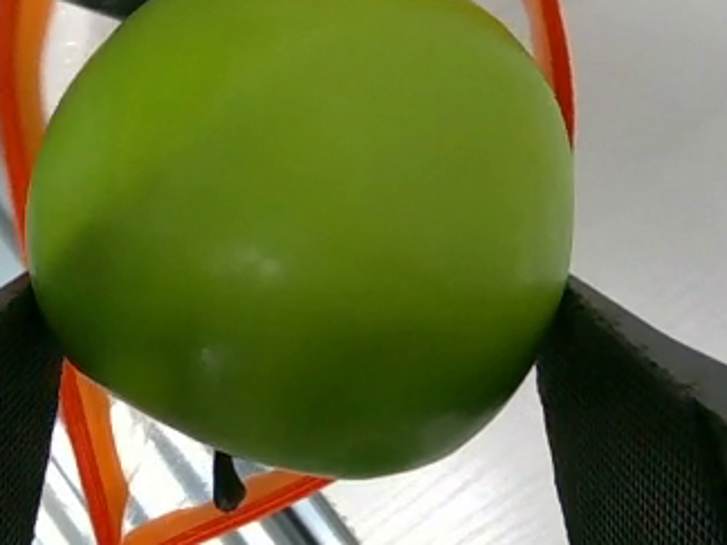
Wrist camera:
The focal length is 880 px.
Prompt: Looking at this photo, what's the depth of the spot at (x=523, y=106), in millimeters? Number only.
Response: 123

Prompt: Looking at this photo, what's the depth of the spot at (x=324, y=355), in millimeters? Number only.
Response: 112

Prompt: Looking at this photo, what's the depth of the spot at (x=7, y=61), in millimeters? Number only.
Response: 159

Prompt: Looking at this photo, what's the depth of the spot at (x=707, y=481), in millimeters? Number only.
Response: 89

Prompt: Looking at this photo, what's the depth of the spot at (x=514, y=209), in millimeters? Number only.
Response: 119

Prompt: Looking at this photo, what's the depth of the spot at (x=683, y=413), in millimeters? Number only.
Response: 96

